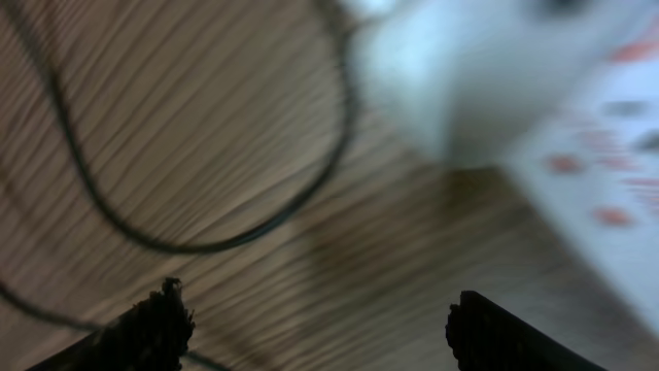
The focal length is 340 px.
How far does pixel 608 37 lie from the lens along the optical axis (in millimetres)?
95

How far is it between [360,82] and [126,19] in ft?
0.41

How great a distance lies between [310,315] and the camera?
16.6cm

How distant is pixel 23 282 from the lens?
219mm

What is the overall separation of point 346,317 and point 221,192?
87 millimetres

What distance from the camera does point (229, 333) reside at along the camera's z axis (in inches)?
7.14

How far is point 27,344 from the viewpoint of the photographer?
9.02 inches

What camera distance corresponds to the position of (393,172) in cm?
14.3

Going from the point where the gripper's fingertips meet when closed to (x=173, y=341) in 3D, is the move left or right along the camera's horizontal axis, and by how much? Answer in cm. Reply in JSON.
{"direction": "left", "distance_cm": 3.8}

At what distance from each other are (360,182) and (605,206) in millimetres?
86

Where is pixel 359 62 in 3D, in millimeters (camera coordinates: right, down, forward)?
(14, -51, 139)

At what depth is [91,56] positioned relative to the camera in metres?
0.17

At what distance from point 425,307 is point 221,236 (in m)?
0.10

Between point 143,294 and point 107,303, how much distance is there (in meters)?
0.03

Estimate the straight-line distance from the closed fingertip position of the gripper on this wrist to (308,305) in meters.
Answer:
0.08

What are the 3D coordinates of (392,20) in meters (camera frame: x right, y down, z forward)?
(0.024, -0.060, 0.122)

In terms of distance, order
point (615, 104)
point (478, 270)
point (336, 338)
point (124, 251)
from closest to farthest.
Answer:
point (615, 104), point (478, 270), point (336, 338), point (124, 251)

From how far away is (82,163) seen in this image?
18.8cm

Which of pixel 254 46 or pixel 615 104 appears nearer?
pixel 615 104

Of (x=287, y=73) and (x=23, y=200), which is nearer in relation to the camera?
(x=287, y=73)

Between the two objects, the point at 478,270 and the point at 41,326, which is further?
the point at 41,326

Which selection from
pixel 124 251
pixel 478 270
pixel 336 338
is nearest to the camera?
pixel 478 270

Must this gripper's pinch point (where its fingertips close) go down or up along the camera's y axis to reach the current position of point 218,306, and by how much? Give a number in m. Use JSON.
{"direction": "down", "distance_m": 0.032}

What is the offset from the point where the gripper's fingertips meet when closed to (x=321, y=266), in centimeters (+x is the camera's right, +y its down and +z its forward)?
(-0.2, 0.5, 6.5)

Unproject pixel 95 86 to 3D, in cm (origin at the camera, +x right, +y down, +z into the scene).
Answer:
(-12.4, -5.2, 17.7)

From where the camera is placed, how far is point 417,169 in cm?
14.1

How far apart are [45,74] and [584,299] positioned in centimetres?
28.5
